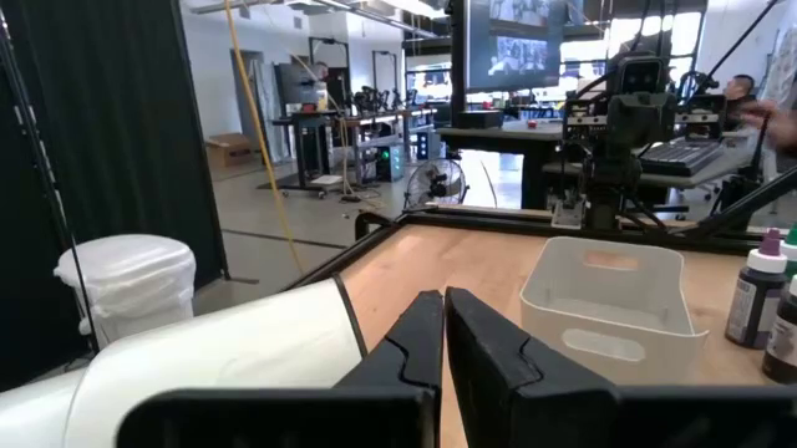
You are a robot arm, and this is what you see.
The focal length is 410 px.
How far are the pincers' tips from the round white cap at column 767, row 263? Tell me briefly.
Distance is 42.3 cm.
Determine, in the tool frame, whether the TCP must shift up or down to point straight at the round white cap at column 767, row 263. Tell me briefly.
Move down.
